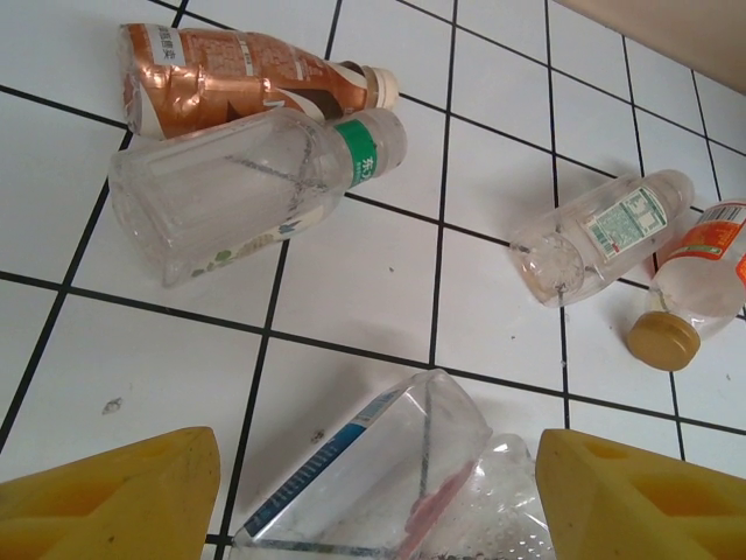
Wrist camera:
Which side of the frame should the arm head for if it wants to avoid the white label at (600, 233): right or left?
(A) right
(B) left

B

From the camera's view, which way should the gripper move to get away from the copper-labelled bottle at (234, 76): right or left?
(A) right
(B) left

A

Suppose the gripper picks items starting from the bottom of the frame and working up. Which of the green label at (359, 151) or the blue label at (308, 477) does it pick second?
(A) the green label
(B) the blue label

A

Measuring in pixels up from the bottom edge of the photo, is the blue label at (308, 477) at a greater height than the green label at (359, 151)?
(A) no
(B) yes

A

Is the white label at (600, 233) closest to the left or right edge of the photo?
(A) left
(B) right

B

Turning the picture a quarter turn counterclockwise, is the green label at (359, 151) then above or below the copper-labelled bottle at (234, 76)?
(A) below
(B) above

B

